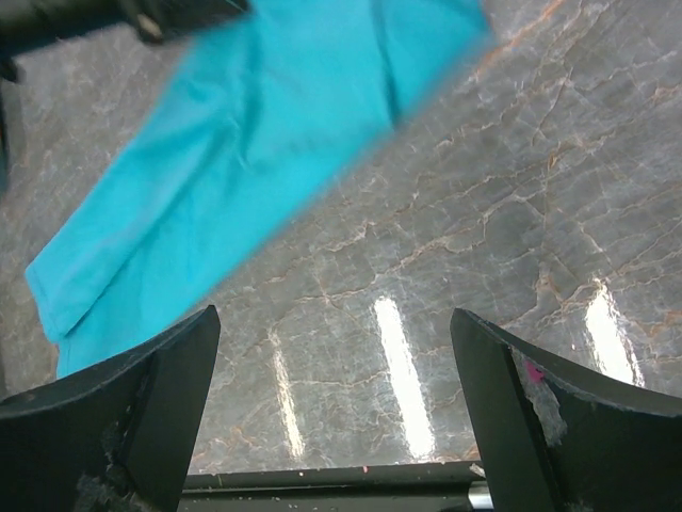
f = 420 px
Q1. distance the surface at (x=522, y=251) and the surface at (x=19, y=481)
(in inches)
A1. 11.2 inches

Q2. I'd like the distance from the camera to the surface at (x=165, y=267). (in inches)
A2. 17.0 inches

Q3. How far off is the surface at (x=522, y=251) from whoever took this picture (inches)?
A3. 11.1 inches

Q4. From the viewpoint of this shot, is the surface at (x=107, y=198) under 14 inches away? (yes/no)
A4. no

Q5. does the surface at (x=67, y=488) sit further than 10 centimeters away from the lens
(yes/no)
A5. no

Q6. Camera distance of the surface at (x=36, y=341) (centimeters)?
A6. 55.8 centimeters

